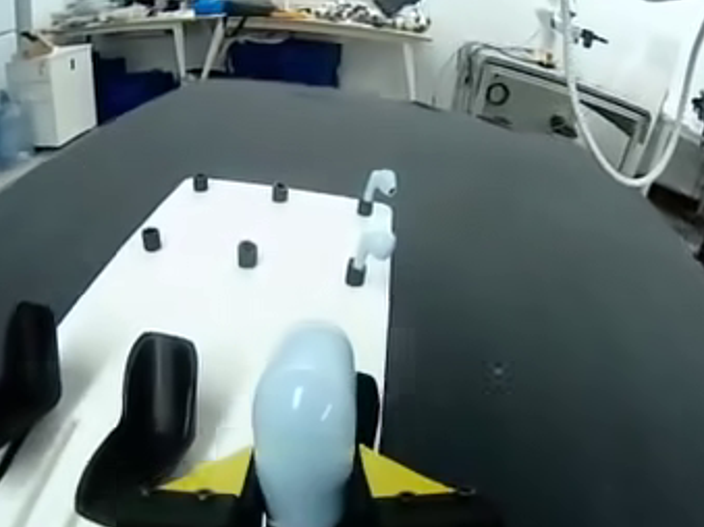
[request] Are the camera and the earbud case at (x=304, y=418) separated by more than 20cm?
A. No
B. Yes
[reply] A. No
[request] Determine the distance from the earbud case at (x=304, y=418) to the surface at (x=578, y=299).
A. 11.6cm
B. 115.9cm
C. 25.0cm
D. 53.8cm
[reply] C. 25.0cm
[request] What's the depth to the surface at (x=553, y=179)?
A. 68.6cm
B. 47.0cm
[reply] B. 47.0cm
[request] Tell me how far into the scene the surface at (x=169, y=148) sits, measured from the camera.
A. 268.2cm
B. 74.5cm
C. 141.4cm
D. 39.3cm
[reply] D. 39.3cm
[request] I want to know how far the surface at (x=578, y=299) is from the camera.
A. 27.6cm
B. 84.9cm
C. 48.4cm
D. 15.7cm
[reply] A. 27.6cm
